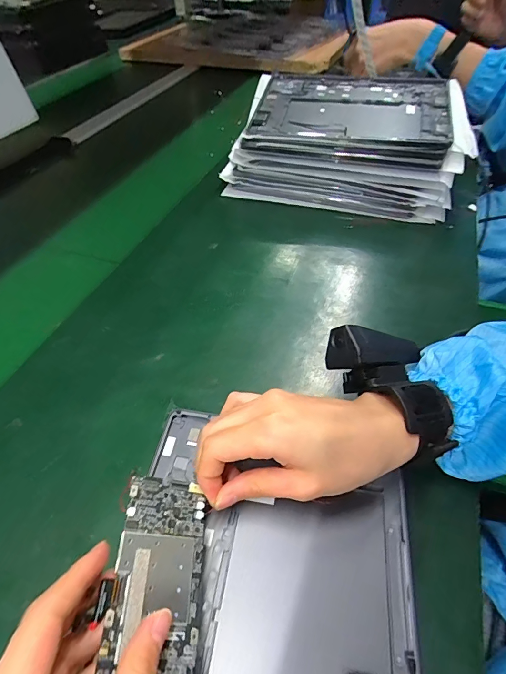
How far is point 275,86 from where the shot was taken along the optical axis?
1.830 ft

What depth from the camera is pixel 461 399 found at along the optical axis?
0.240 meters

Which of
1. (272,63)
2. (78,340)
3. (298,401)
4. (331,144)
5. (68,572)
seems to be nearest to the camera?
(68,572)

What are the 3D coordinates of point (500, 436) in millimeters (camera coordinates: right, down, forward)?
(159, 64, 242)

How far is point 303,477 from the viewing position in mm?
210

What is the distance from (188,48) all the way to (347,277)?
0.966 m

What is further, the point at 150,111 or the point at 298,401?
the point at 150,111

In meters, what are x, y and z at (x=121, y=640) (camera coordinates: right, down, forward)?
(-0.060, 0.138, 0.171)

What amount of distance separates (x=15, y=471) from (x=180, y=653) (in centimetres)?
18.3

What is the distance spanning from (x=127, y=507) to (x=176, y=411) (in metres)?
0.087

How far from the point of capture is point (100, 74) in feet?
3.585

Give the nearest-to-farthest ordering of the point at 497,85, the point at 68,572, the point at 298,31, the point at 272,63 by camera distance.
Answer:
the point at 68,572 < the point at 497,85 < the point at 272,63 < the point at 298,31

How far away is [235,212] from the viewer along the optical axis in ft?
1.718

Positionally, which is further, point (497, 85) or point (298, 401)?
point (497, 85)

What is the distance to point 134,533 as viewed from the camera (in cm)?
19.8

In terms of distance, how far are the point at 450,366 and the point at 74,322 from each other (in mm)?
335

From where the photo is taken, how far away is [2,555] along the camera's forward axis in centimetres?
24.3

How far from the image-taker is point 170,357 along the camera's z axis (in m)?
0.351

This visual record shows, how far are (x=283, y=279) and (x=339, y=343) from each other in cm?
17.4

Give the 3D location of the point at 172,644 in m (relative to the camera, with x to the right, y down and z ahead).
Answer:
(-0.038, 0.146, 0.179)

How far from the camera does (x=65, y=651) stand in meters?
0.163

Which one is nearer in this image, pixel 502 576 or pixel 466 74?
pixel 502 576

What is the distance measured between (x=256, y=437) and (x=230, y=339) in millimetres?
171
